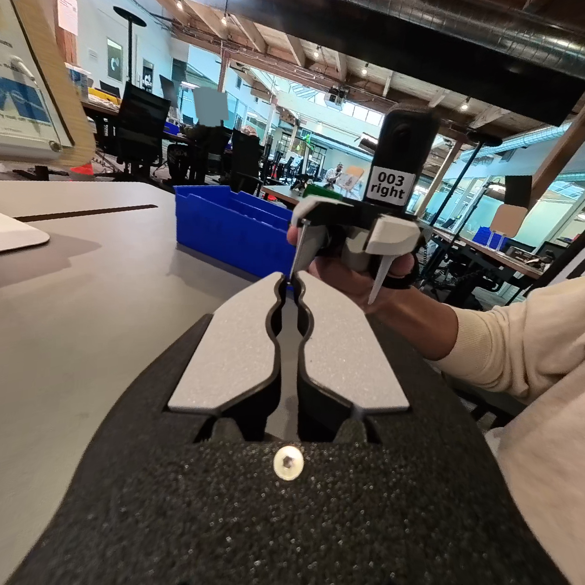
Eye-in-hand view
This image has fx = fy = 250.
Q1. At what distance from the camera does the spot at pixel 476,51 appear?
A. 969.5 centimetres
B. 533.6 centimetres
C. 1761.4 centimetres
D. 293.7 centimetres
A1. D

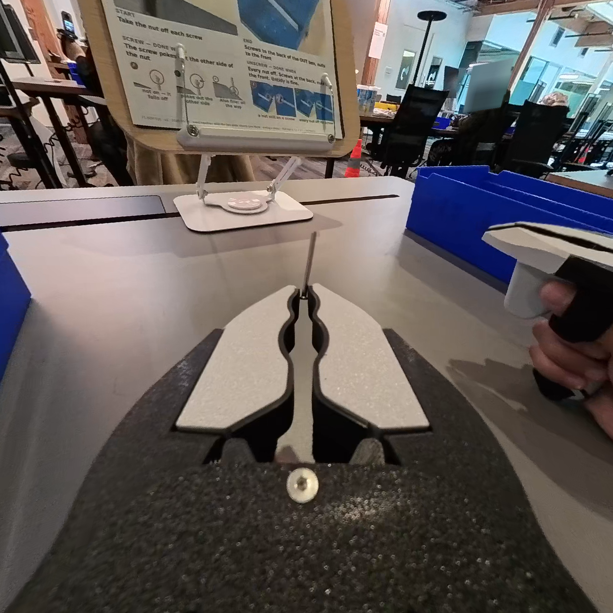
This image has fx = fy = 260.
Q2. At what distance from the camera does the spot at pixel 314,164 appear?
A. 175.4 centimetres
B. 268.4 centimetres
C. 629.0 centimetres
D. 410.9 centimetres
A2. D

